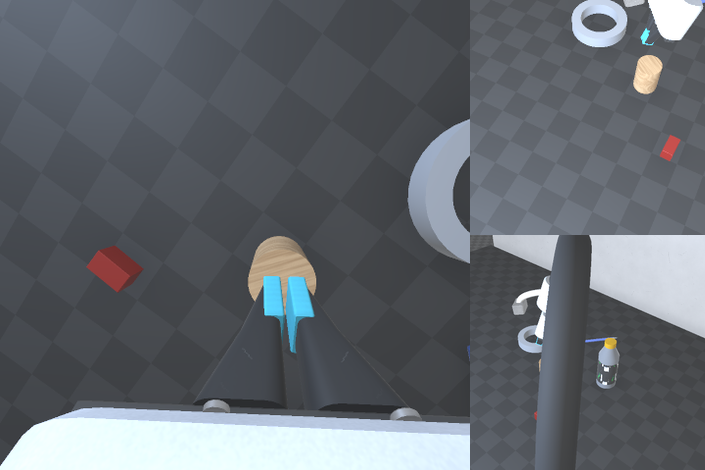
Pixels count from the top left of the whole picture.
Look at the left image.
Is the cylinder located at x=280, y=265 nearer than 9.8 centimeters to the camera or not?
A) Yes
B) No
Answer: B) No
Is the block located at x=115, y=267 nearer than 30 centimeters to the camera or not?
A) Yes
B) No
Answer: A) Yes
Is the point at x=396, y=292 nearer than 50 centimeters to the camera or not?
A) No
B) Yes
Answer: B) Yes
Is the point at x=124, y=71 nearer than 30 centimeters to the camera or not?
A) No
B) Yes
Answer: B) Yes
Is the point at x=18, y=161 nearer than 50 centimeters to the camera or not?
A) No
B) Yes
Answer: B) Yes
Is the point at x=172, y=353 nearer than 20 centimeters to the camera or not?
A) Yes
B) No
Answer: B) No
